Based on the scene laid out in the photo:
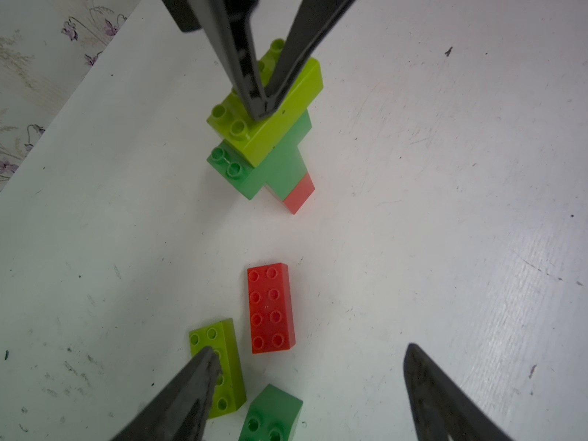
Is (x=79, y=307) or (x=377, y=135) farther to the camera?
(x=79, y=307)

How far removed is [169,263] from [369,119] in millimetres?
244

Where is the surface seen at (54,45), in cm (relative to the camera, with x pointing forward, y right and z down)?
(34.7, -31.4, -21.7)

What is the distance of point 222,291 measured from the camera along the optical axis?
0.789 ft

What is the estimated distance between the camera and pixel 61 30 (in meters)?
0.347

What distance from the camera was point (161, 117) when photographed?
0.313m

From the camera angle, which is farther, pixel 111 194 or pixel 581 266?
pixel 111 194

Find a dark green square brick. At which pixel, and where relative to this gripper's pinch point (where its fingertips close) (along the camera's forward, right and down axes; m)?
[272, 417], offset (0.074, -0.021, 0.075)

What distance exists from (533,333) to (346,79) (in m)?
0.267

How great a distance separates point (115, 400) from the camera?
0.793 ft

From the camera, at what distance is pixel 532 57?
0.217 metres

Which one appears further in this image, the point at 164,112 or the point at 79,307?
the point at 164,112

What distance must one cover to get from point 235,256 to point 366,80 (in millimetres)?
217

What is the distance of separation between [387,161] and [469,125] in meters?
0.080

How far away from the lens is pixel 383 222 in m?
0.217

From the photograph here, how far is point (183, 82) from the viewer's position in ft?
1.045

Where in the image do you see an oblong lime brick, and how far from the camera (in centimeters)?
(277, 128), 13.6 centimeters

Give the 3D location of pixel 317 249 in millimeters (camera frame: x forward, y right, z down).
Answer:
(227, 22, 25)

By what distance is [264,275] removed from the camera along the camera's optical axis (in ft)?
0.701
